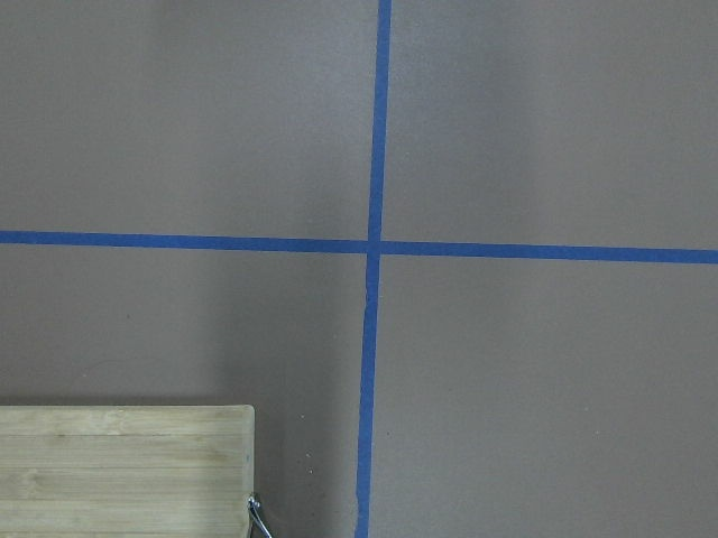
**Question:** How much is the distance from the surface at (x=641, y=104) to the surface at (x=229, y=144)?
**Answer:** 320 millimeters.

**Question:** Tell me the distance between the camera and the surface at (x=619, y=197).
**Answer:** 389 millimeters.

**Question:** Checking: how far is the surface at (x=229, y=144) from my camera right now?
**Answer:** 410 millimeters.

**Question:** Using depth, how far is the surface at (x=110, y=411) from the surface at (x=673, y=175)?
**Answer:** 453 millimeters.

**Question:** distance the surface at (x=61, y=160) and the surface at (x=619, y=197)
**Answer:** 439 millimeters.

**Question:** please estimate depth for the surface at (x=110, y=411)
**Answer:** 376 millimeters.

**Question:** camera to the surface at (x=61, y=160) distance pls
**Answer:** 417 millimeters.

